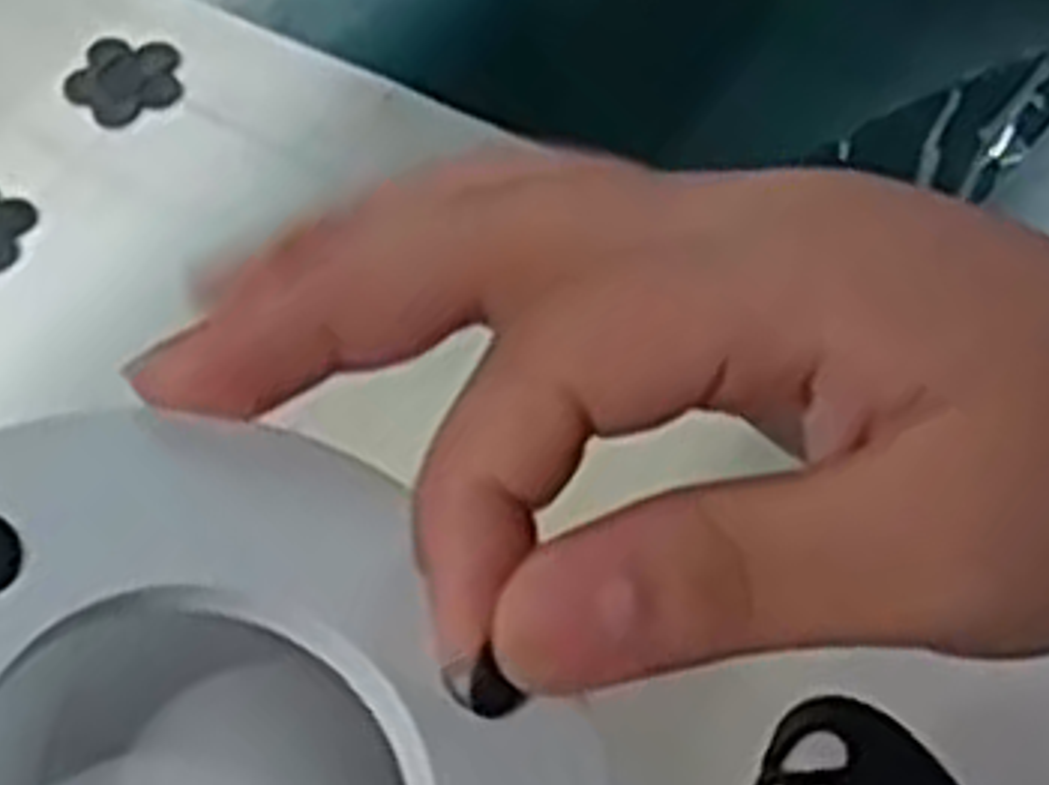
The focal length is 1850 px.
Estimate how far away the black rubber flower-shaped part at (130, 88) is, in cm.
43.1
